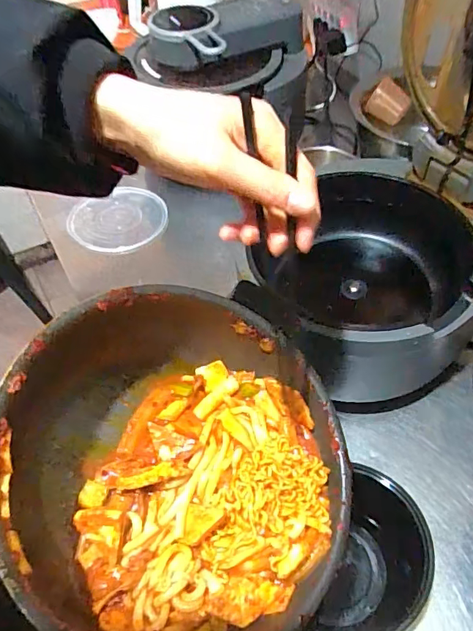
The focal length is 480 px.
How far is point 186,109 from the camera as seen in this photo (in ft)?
1.05

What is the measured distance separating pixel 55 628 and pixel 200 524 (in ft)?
0.41

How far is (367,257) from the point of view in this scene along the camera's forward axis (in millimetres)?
727

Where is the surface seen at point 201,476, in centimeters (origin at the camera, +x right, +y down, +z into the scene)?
(-2.9, 13.5, 38.5)

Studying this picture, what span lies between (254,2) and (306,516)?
3.064 feet

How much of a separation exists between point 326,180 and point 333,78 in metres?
0.73

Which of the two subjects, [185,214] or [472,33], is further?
[185,214]

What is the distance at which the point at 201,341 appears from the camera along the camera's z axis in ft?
1.51

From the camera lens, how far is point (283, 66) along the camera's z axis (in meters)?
0.97

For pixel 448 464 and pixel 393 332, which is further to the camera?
pixel 448 464

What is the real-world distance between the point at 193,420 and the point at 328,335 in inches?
6.87

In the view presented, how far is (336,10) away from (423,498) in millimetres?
1133

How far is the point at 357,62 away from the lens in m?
1.21

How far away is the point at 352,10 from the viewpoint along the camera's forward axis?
1.18 meters

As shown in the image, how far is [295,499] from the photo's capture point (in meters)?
0.37

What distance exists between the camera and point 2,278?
78.11 inches

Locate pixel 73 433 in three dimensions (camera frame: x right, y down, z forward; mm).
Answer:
(-128, 96, 383)

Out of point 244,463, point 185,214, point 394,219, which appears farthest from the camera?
point 185,214

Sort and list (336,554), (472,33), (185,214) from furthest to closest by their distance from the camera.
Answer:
(185,214) → (472,33) → (336,554)

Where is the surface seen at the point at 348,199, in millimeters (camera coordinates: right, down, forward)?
(166, -163, 707)

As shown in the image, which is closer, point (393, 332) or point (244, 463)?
point (244, 463)

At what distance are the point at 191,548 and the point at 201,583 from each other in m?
0.03

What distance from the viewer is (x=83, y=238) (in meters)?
0.90
